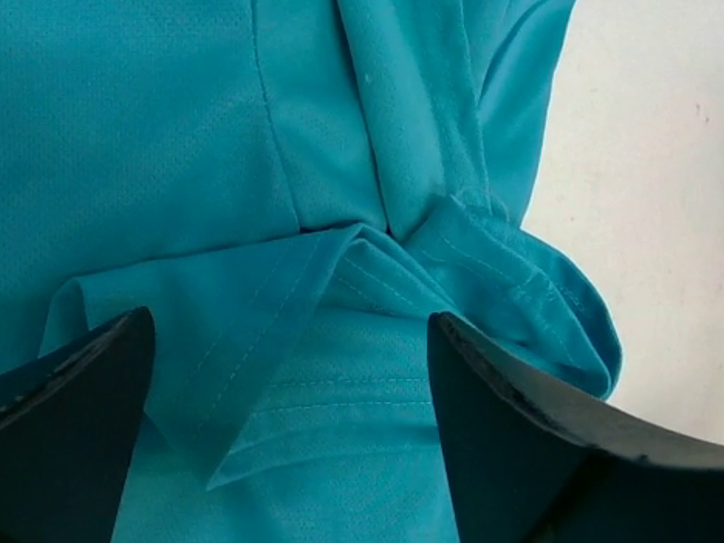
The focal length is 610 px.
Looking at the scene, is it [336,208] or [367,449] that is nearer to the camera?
[336,208]

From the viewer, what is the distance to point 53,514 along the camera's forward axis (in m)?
0.091

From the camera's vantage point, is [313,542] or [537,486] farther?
[313,542]

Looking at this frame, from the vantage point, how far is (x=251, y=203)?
0.594 feet

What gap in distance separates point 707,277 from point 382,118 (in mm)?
342

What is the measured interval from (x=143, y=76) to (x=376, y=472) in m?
0.158

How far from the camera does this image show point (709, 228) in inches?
16.94

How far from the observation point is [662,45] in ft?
1.182

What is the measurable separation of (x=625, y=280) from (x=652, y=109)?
10.1 centimetres

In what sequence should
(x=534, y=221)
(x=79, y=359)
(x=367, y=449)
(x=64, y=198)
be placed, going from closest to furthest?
(x=79, y=359) < (x=64, y=198) < (x=367, y=449) < (x=534, y=221)

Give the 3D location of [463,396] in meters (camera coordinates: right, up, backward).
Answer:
(0.019, -0.024, -0.118)

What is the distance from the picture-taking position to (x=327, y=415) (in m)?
0.208

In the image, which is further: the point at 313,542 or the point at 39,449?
the point at 313,542

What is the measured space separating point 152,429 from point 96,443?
2.62 inches

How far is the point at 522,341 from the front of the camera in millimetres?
234

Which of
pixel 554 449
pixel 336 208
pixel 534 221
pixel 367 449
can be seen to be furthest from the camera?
pixel 534 221

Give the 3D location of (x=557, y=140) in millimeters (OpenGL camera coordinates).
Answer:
(94, 65, -301)

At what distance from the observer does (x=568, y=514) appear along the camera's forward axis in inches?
2.83

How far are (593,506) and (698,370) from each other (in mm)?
440

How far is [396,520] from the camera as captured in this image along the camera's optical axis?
9.27 inches

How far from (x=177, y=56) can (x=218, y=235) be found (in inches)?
2.05

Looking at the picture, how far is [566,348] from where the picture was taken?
23.4 centimetres

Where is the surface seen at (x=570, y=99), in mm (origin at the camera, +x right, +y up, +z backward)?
(102, 85, -304)
